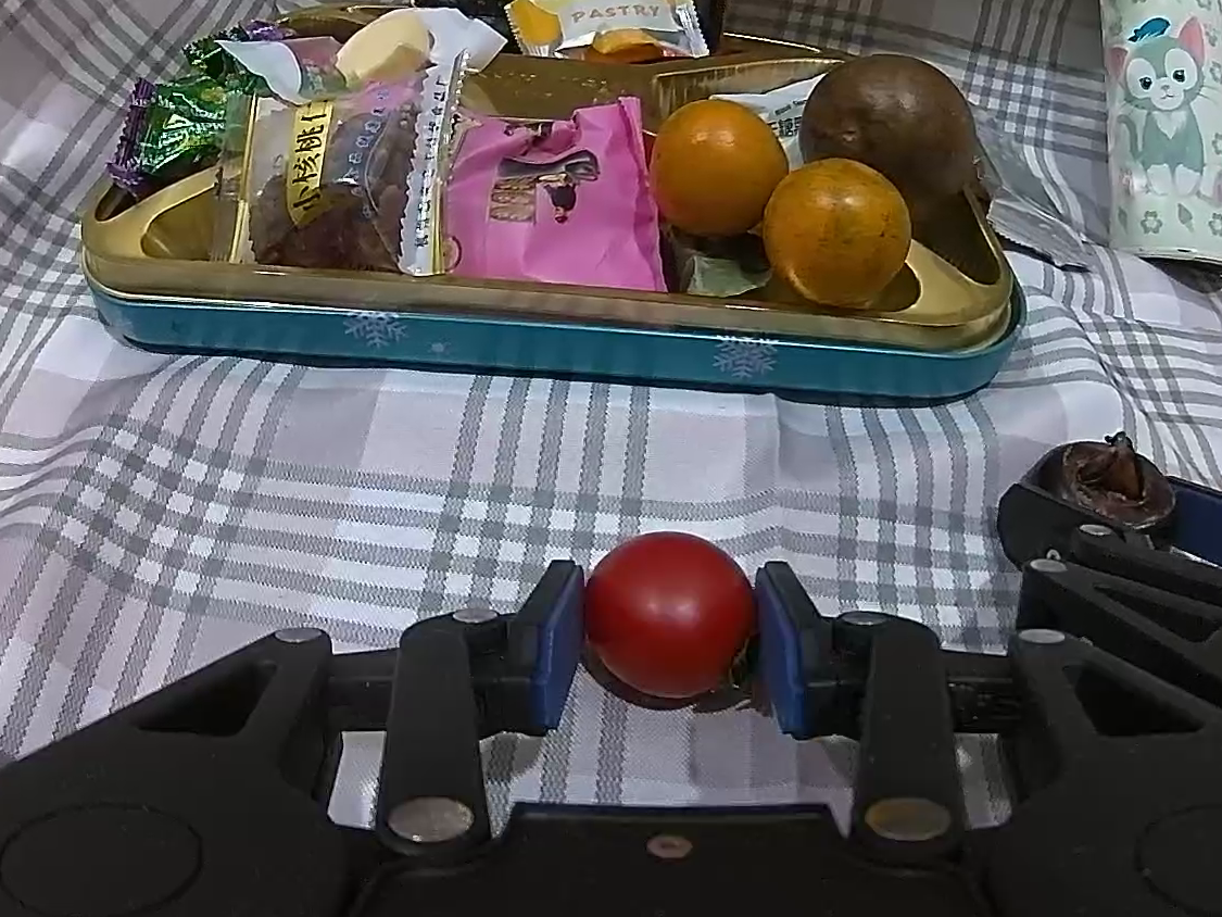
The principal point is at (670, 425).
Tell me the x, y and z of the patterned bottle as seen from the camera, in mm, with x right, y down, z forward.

(222, -171, 289)

